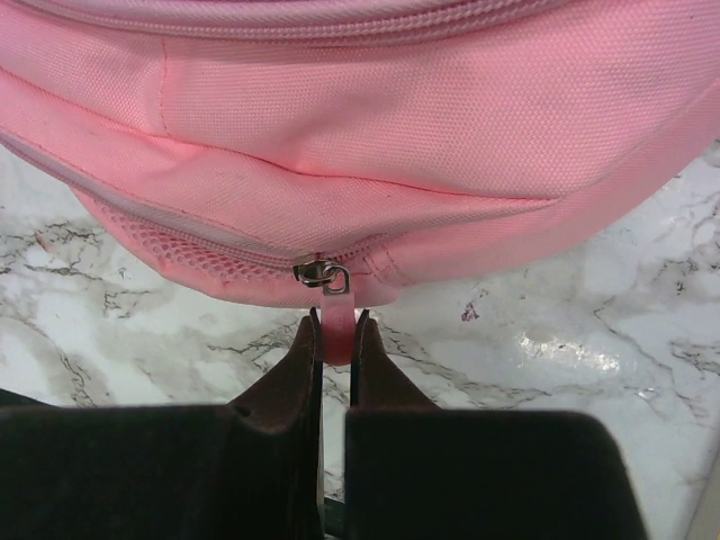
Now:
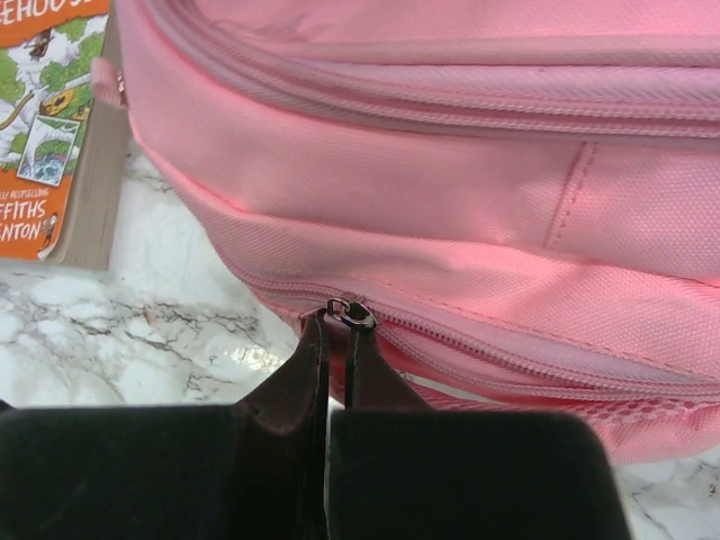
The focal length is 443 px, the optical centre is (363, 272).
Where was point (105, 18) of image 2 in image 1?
out of view
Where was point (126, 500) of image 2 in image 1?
on the gripper
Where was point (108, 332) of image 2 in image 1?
[8, 270]
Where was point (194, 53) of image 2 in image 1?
out of view
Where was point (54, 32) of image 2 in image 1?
out of view
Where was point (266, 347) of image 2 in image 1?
hidden
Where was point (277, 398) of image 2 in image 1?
on the gripper
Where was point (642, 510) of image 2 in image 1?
[607, 326]
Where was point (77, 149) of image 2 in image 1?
out of view
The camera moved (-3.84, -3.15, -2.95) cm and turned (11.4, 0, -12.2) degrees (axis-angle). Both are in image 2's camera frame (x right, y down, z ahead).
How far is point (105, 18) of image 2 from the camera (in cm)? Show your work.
Same point in image 1: out of view, so can't triangulate
Estimated depth: about 25.0 cm
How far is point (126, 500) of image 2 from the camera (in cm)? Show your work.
Same point in image 1: it moves with the camera, so can't triangulate
Estimated depth: about 3.0 cm
